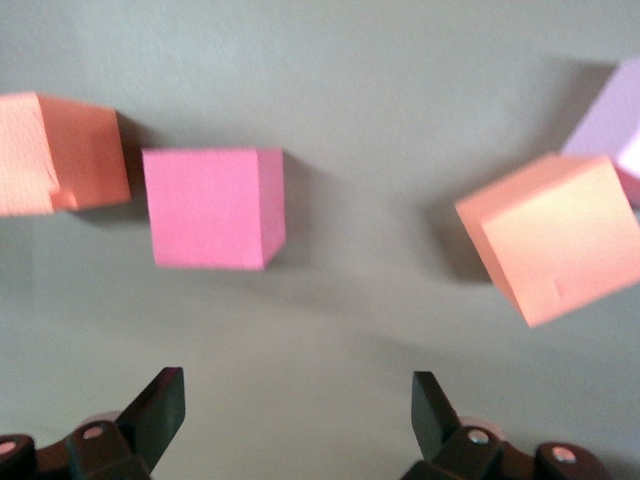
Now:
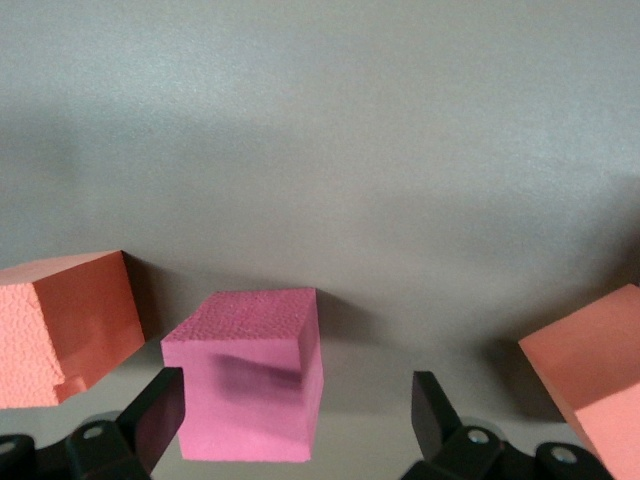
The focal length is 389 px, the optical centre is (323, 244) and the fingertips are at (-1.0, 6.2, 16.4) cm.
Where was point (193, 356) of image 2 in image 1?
[169, 168]
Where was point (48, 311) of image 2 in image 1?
[49, 126]
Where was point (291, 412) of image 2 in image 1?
[249, 221]
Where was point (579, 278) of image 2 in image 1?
[506, 147]
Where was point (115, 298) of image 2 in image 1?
[107, 145]
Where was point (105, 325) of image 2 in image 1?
[97, 164]
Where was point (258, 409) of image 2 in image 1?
[222, 217]
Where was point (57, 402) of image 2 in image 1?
[51, 209]
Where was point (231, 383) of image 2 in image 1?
[200, 193]
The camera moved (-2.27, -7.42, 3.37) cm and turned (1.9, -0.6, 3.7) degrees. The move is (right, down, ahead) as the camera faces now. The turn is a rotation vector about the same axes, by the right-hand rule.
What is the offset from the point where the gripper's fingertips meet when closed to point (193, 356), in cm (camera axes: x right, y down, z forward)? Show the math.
In image 1: (169, 168)
Lens distortion: small
With the camera's turn undone = (169, 168) rotated by (-1.9, 0.6, -3.7) degrees = (170, 191)
Parallax in y = 191 - 356 = -165 px
Pixels from centre = 191 - 244 = -53 px
Depth = (focal length * move down - pixels from centre * move ahead) / parallax = (389 * (-7.42) - (-53) * 3.37) / (-165) = (-2886.38 - (-178.61)) / (-165) = -2707.77 / (-165) = 16.4 cm
Right of the camera = (x - centre x) * depth / focal length = (193 - 323) * 16.4 / 389 = -5.5 cm
Down from the camera = (y - centre y) * depth / focal length = (356 - 244) * 16.4 / 389 = 4.7 cm
Offset = (right, down, depth) - fingertips = (-5.5, 4.7, 16.4) - (-1.0, 6.2, 16.4) = (-4.5, -1.5, 0.0) cm
Between the fingers? maybe
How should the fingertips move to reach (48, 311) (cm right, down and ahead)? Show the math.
In image 1: (49, 126)
Lens distortion: small
With the camera's turn undone = (49, 126) rotated by (-1.9, 0.6, -3.7) degrees = (51, 158)
Parallax in y = 158 - 311 = -153 px
Pixels from centre = 158 - 244 = -86 px
Depth = (focal length * move down - pixels from centre * move ahead) / parallax = (389 * (-7.42) - (-86) * 3.37) / (-153) = (-2886.38 - (-289.82)) / (-153) = -2596.56 / (-153) = 17.0 cm
Right of the camera ≈ -12.2 cm
Down from the camera ≈ 3.0 cm
Offset = (right, down, depth) - fingertips = (-12.2, 3.0, 17.0) - (-1.0, 6.2, 16.4) = (-11.2, -3.2, 0.6) cm
Between the fingers? no
